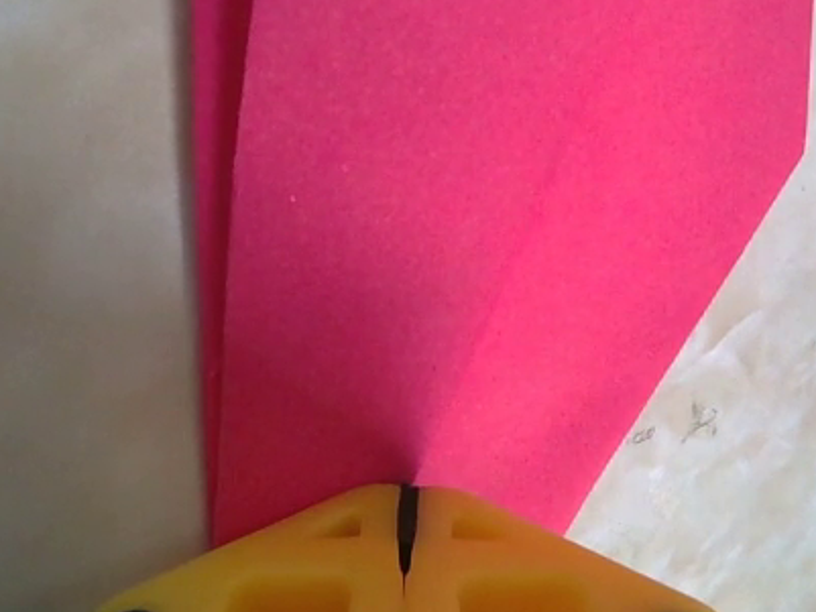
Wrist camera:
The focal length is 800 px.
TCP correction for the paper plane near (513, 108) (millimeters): right: 11, up: 47
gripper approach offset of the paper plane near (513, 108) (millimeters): 12
